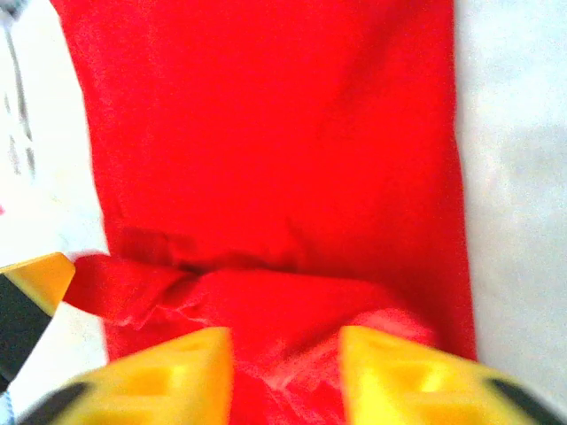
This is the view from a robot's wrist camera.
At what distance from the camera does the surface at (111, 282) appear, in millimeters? 241 millimeters, roughly.
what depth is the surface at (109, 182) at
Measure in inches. Roughly 11.2 inches from the viewpoint.
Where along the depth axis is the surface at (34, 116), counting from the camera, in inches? About 14.3 inches.
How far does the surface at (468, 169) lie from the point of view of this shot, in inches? Close to 5.4 inches.
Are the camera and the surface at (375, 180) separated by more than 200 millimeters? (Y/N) N
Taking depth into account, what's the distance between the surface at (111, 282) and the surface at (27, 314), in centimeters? I'd say 5.6 centimeters.
